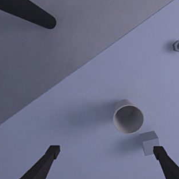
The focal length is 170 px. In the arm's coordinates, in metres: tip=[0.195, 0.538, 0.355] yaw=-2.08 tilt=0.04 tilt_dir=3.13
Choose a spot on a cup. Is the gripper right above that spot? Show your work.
Cup: pixel (127, 117)
Where the gripper would land: (106, 83)
Offset right in the picture ≈ 0.073 m
Offset up in the picture ≈ -0.113 m
Picture right, in the arm's axes = (cos(yaw), sin(yaw)) = (cos(-2.08), sin(-2.08)) = (-0.487, -0.873)
Picture up, in the arm's axes = (-sin(yaw), cos(yaw)) = (0.873, -0.487)
Move = offset right × picture right + offset up × picture up = 0.073 × (-0.487, -0.873) + (-0.113) × (0.873, -0.487) = (-0.134, -0.009) m
Goal = tip + move = (0.195, 0.538) + (-0.134, -0.009) = (0.061, 0.529) m
Length of the move = √((-0.134)² + (-0.009)²) = 0.134 m
Lined up (within 0.02 m)? 0.134 ≥ 0.02, so no
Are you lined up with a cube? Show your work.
Cube: pixel (149, 142)
Where the gripper would land: (106, 83)
Offset right in the picture ≈ 0.140 m
Offset up in the picture ≈ -0.182 m
Picture right, in the arm's axes = (cos(yaw), sin(yaw)) = (cos(-2.08), sin(-2.08)) = (-0.487, -0.873)
Picture up, in the arm's axes = (-sin(yaw), cos(yaw)) = (0.873, -0.487)
Move = offset right × picture right + offset up × picture up = 0.140 × (-0.487, -0.873) + (-0.182) × (0.873, -0.487) = (-0.227, -0.034) m
Goal = tip + move = (0.195, 0.538) + (-0.227, -0.034) = (-0.032, 0.504) m
Length of the move = √((-0.227)² + (-0.034)²) = 0.230 m
Lined up (within 0.02 m)? 0.230 ≥ 0.02, so no
